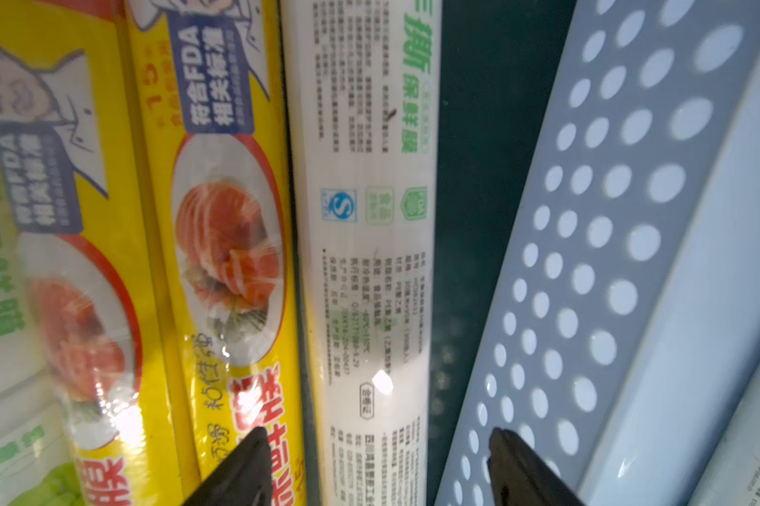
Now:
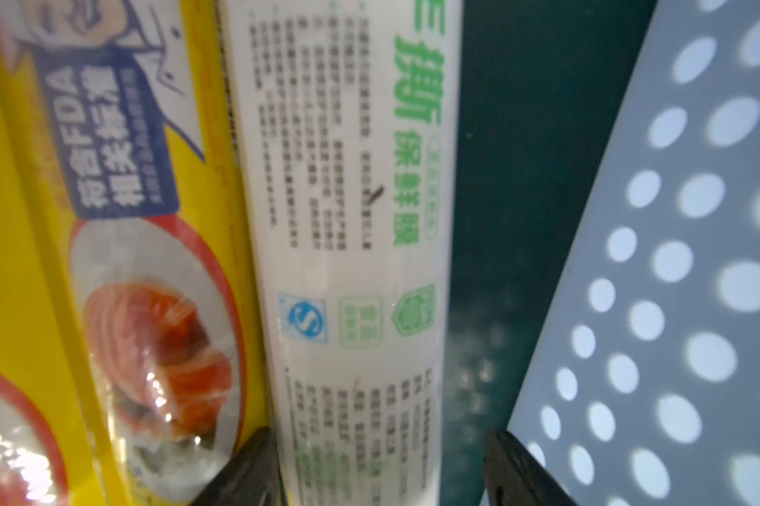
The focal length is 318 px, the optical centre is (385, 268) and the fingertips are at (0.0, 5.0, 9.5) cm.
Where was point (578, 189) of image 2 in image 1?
[525, 148]
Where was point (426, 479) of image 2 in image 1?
[421, 345]
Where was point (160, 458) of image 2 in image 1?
[228, 327]
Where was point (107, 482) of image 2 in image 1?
[169, 365]
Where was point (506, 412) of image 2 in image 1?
[479, 333]
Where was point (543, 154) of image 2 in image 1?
[499, 120]
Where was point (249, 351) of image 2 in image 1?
[288, 252]
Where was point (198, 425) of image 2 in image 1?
[257, 302]
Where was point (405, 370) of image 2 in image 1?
[409, 248]
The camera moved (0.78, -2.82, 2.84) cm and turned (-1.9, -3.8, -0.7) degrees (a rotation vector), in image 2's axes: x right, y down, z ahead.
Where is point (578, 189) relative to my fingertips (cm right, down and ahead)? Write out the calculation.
In image 1: (525, 148)
Lens distortion: small, but non-square pixels can throw off triangulation
Estimated depth ≈ 10.3 cm
Right of the camera ≈ 6.3 cm
Down from the camera ≈ -2.4 cm
Offset = (right, down, depth) - fingertips = (6.3, -2.4, 10.3) - (0.0, 5.0, 9.5) = (6.3, -7.4, 0.8) cm
Between the fingers? no
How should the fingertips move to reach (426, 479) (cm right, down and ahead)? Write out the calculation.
In image 1: (421, 345)
Lens distortion: small
Without the rotation = (421, 345) rotated by (1.9, 3.8, 0.7) degrees = (441, 335)
Parallax in y = 335 - 479 = -144 px
Pixels from centre = 335 - 268 = 67 px
Depth = (focal length × move down - pixels from centre × move ahead) / parallax = (318 × (-2.82) - 67 × 2.84) / (-144) = (-896.76 - 190.28) / (-144) = -1087.04 / (-144) = 7.5 cm
Right of the camera ≈ 1.0 cm
Down from the camera ≈ 4.7 cm
Offset = (right, down, depth) - fingertips = (1.0, 4.7, 7.5) - (0.0, 5.0, 9.5) = (1.0, -0.3, -2.0) cm
Between the fingers? maybe
